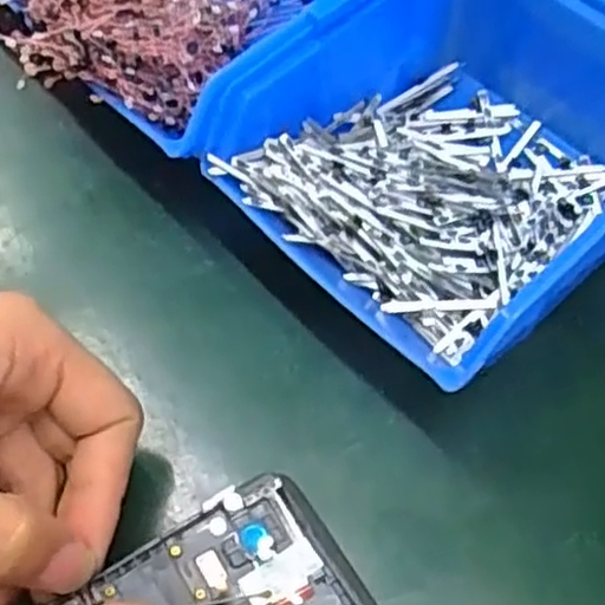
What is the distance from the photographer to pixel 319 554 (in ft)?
0.742

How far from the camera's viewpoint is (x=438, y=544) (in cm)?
25.2

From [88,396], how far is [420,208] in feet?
0.445

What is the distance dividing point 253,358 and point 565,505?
11.7cm

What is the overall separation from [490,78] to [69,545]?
0.808ft

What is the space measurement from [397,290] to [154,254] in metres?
0.096

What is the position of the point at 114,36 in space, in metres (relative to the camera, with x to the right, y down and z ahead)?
(-0.068, -0.096, 0.298)

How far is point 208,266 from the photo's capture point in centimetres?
30.6

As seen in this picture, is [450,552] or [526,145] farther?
[526,145]

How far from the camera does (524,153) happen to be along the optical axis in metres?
0.323

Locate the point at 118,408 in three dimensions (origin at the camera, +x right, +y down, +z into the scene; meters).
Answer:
(-0.054, 0.031, 0.235)

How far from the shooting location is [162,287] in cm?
30.4

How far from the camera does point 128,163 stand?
1.079 ft

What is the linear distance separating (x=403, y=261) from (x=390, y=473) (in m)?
0.073

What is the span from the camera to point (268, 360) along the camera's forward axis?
286 millimetres

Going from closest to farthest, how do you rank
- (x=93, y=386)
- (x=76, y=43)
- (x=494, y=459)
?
1. (x=93, y=386)
2. (x=494, y=459)
3. (x=76, y=43)

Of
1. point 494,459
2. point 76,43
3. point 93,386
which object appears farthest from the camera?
point 76,43

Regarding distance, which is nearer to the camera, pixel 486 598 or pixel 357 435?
pixel 486 598

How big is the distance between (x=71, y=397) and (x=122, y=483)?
1.16 inches

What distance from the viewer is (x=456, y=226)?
0.291 m

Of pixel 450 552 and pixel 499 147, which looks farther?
pixel 499 147

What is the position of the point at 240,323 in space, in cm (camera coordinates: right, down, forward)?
(-2.3, 0.8, 29.3)

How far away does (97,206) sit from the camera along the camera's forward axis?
32.1cm
